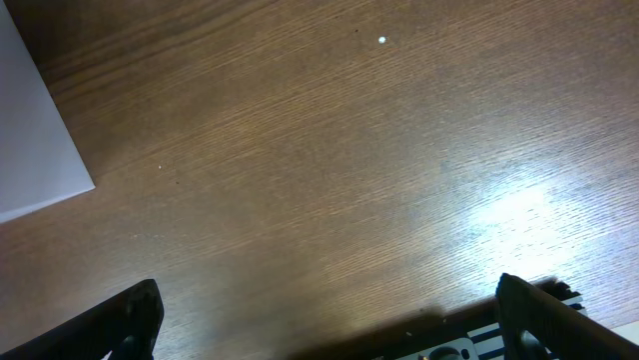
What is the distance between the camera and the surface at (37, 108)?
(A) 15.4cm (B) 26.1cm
B
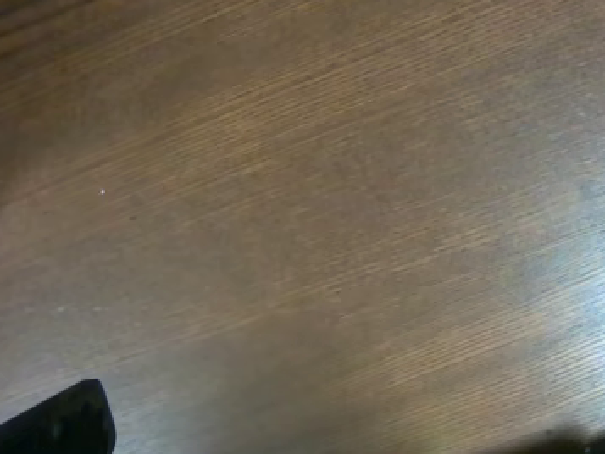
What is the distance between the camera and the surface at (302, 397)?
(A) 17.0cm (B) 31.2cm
B
